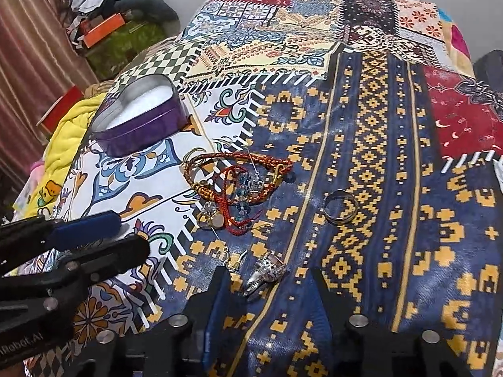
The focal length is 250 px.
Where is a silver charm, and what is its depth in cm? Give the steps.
Location: (271, 267)
Edge pixels: (243, 291), (281, 260)
Span in pixels = √((281 - 243)² + (291 - 260)²) = 49 px
Physical span ≈ 2.8 cm
Distance = focal length × physical span / span in pixels = 250 × 2.8 / 49 = 14.3 cm
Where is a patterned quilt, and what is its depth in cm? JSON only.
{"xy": [467, 240], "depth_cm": 7.8}
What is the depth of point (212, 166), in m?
0.178
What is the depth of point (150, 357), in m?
0.059
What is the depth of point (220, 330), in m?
0.087
